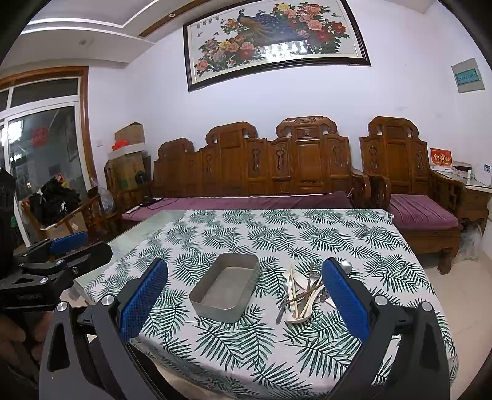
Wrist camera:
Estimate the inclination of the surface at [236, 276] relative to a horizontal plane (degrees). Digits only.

1

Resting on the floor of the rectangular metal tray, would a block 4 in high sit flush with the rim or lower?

no

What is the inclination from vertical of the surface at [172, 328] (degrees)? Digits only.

90

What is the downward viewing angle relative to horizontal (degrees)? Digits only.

17

